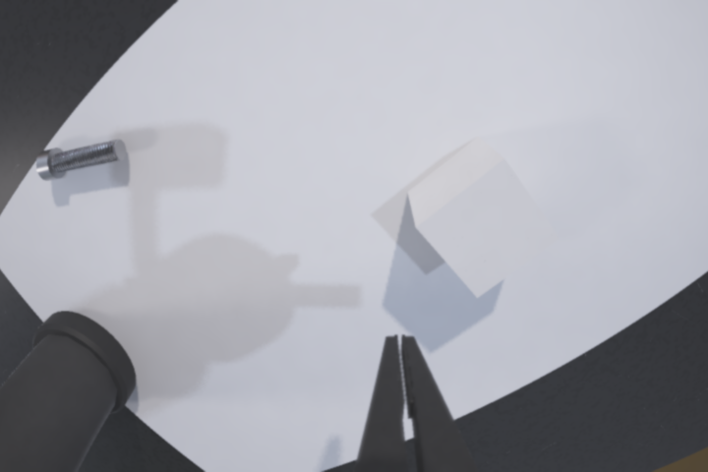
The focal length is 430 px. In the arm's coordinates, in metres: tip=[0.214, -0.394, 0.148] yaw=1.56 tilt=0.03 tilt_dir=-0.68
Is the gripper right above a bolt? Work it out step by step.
Bolt: at (78, 158)
Spot straight below the gripper: (387, 201)
Error right in the image ≈ -0.170 m
Error up in the image ≈ 0.032 m
Image right, in the arm's axes = (cos(yaw), sin(yaw)) = (cos(1.56), sin(1.56)) = (0.011, 1.000)
Image up, in the arm's axes = (-sin(yaw), cos(yaw)) = (-1.000, 0.011)
Move = error right · image right + error up · image up = -0.170 · (0.011, 1.000) + 0.032 · (-1.000, 0.011) = (-0.034, -0.170) m
Goal = tip + move = (0.214, -0.394) + (-0.034, -0.170) = (0.180, -0.564) m
Distance to move = √((-0.034)² + (-0.170)²) = 0.173 m
Lined up (within 0.02 m)? 0.173 ≥ 0.02, so no
